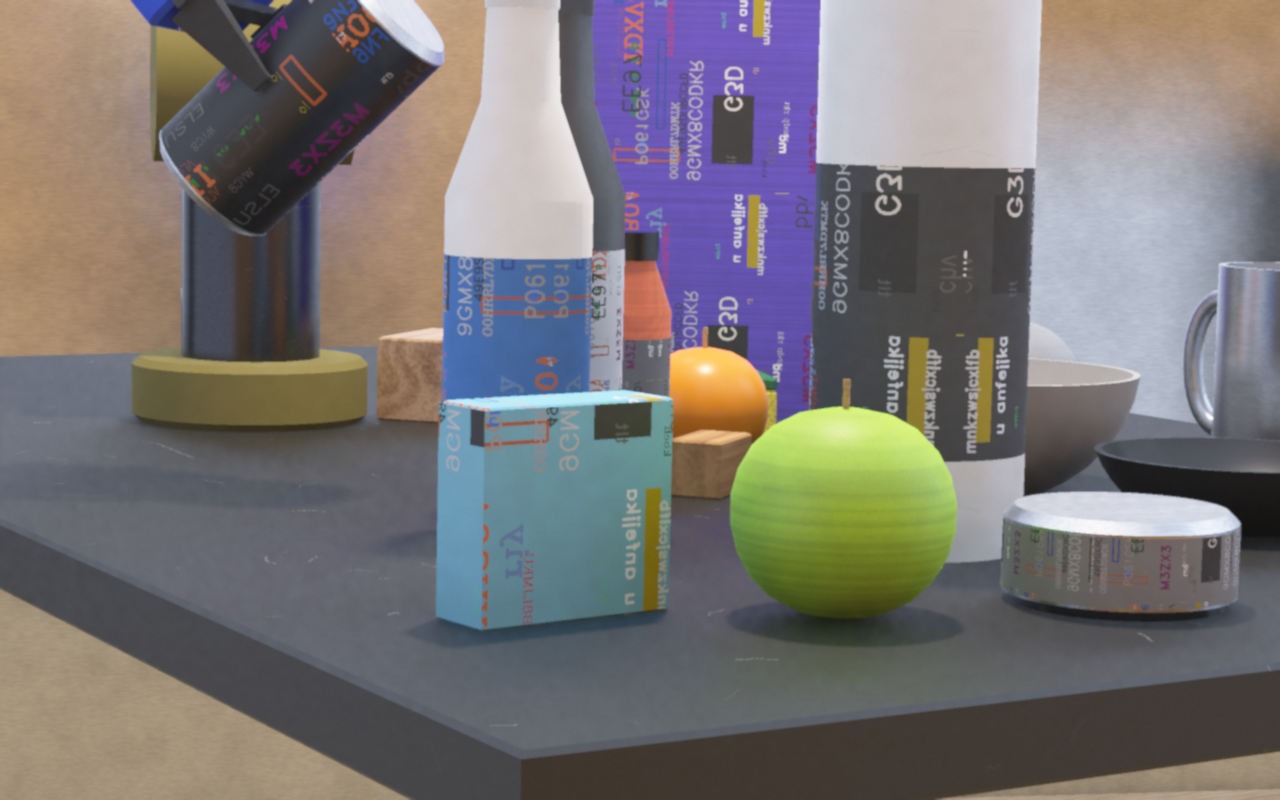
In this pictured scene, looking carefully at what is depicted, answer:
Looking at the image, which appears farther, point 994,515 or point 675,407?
point 675,407

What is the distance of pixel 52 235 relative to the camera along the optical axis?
11.689 ft

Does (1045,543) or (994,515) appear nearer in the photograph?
(1045,543)

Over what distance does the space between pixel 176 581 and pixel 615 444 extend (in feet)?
0.583

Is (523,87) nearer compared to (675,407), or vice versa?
(523,87)

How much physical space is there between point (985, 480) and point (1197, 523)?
0.133 metres

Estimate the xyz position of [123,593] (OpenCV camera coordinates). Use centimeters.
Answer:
(-19.0, 7.1, 99.6)

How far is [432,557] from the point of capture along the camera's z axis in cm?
105.0

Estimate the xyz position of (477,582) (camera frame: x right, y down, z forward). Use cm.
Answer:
(-5.4, 6.1, 90.2)

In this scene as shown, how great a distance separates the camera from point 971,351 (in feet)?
3.470

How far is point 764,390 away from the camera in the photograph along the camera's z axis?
132.5cm

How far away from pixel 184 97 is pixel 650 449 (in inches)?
22.72

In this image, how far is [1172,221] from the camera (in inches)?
151.78

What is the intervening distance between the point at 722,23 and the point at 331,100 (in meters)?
0.366

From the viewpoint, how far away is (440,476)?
91.7 cm

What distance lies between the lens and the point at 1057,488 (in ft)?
4.224

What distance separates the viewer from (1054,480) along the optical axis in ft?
4.088

